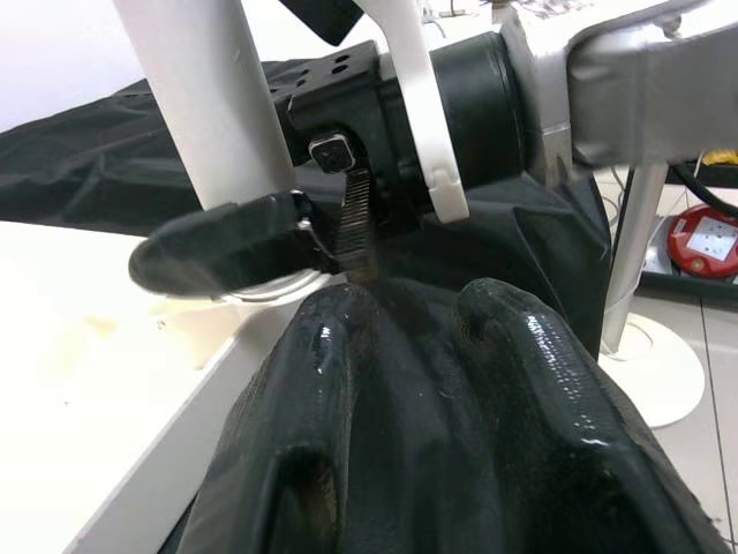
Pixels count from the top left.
Let me know the depth of pixel (692, 143). I need it in mm.
123
What depth would a depth sensor at the camera report for pixel (324, 382)? I need it in mm.
64
Length of the straight line joining pixel (221, 249) and pixel (324, 382)? I need it in mm.
77
Depth to pixel (449, 156), please. I need it in mm.
127
camera to pixel (221, 249) distance pls
I need it in mm.
128
Pixel (635, 192) or pixel (85, 206): which one is farther away from the camera?
pixel (635, 192)
How far does the camera sit from pixel (186, 399)? I need it in mm.
139
